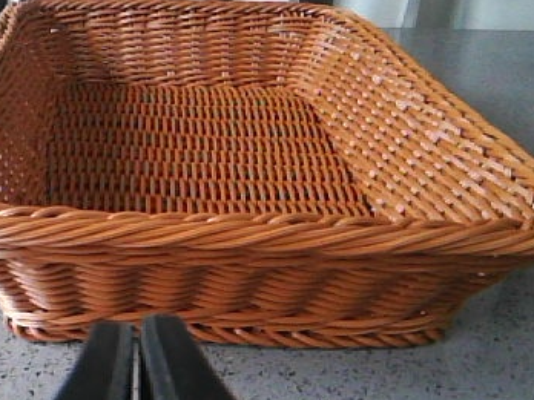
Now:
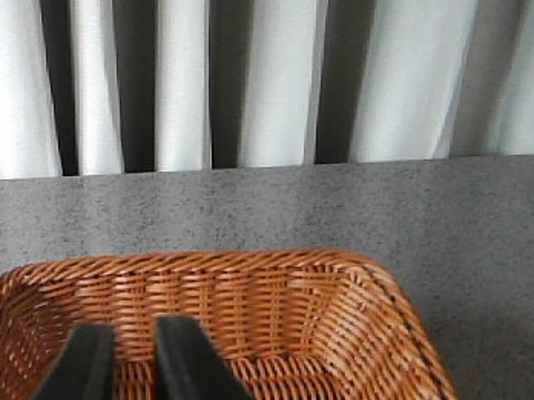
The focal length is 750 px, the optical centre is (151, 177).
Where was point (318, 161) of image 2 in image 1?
hidden
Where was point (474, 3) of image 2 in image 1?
out of view
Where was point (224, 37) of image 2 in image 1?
out of view
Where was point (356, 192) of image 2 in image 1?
hidden
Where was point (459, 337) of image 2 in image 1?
hidden
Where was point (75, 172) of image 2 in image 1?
hidden
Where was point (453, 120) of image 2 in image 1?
out of view
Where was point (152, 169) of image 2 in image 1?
hidden
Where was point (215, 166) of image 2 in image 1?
hidden
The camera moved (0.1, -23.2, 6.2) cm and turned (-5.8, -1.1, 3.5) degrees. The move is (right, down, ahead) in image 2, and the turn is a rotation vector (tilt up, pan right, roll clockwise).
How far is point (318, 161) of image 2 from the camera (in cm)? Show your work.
In image 1: hidden, so can't triangulate
Depth by eye ≈ 71.2 cm
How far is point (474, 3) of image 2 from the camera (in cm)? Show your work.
In image 1: out of view, so can't triangulate
Depth by eye ≈ 60.2 cm
